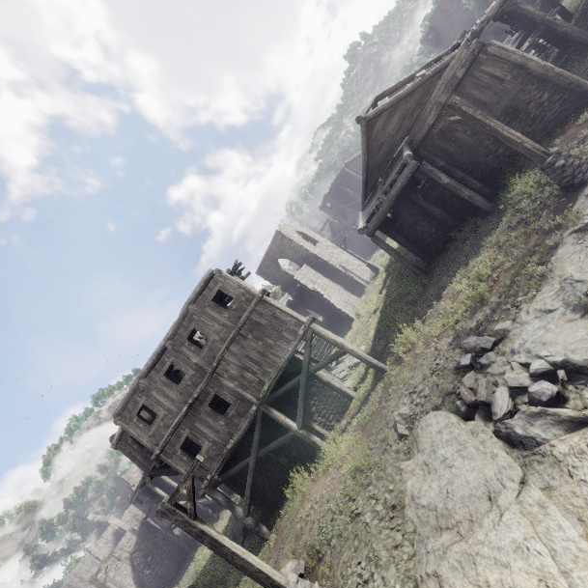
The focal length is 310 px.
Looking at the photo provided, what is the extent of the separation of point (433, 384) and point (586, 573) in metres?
6.59

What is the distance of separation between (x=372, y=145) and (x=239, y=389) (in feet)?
48.9

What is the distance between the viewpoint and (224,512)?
31322 millimetres

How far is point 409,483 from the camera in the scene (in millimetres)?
8542

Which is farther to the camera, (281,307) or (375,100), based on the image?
(375,100)

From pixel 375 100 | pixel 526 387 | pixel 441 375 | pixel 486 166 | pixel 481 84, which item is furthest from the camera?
pixel 375 100

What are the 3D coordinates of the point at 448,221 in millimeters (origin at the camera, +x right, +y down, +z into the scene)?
(8672, -4080, 17355)

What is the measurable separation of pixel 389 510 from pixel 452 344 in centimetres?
568

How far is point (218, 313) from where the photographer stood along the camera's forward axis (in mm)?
15873

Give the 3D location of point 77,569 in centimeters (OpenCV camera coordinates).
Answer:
(-3756, 4773, 5381)

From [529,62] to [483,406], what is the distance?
14.5 m

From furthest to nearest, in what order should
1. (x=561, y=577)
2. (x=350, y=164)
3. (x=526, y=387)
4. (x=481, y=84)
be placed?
(x=350, y=164)
(x=481, y=84)
(x=526, y=387)
(x=561, y=577)

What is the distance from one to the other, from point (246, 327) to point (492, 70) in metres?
16.3

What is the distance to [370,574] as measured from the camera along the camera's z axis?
22.9 ft

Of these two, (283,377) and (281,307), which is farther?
(283,377)

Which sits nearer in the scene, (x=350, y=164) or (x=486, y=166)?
(x=486, y=166)

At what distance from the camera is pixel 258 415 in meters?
15.2

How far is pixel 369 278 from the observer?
1360 inches

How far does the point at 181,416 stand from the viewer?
15.2 metres

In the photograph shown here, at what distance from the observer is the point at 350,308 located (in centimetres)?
2982

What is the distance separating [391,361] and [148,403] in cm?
1221

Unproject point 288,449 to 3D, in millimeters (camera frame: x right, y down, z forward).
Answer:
(-327, 8558, 17076)

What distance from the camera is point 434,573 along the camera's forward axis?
5858 millimetres
